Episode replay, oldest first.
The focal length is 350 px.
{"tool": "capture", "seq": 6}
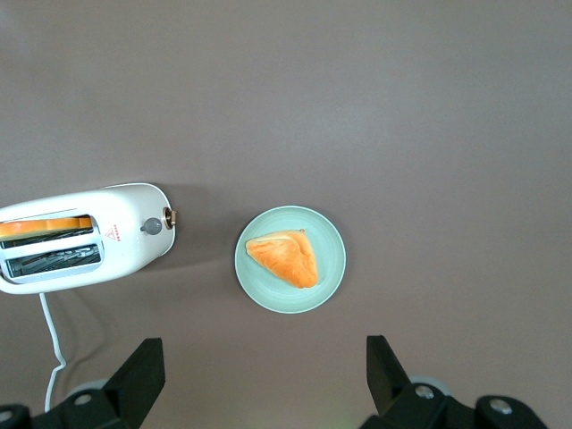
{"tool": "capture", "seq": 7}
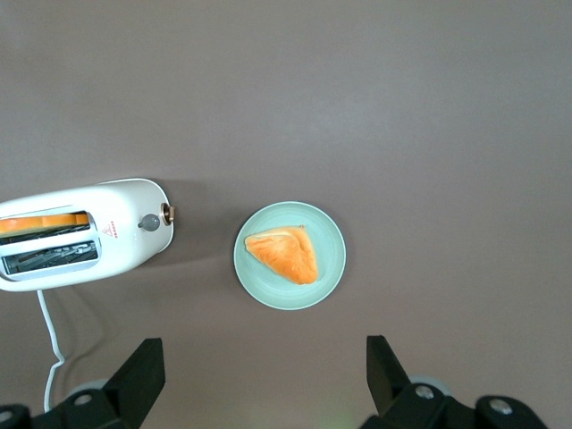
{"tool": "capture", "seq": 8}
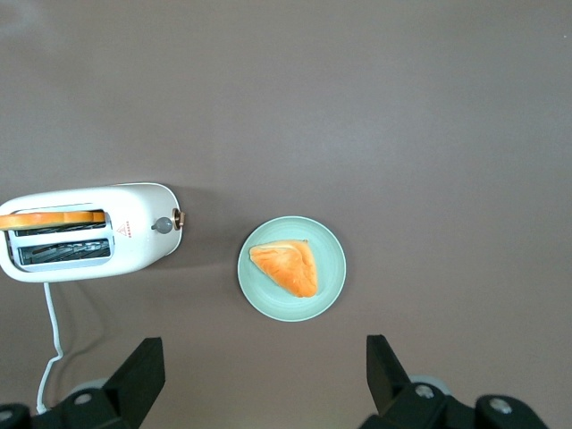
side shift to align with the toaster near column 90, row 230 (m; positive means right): -0.276
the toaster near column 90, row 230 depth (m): 0.487
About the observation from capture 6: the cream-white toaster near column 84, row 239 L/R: left
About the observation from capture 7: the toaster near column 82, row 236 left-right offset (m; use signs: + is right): -0.274
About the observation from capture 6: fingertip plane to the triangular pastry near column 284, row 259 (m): 0.438
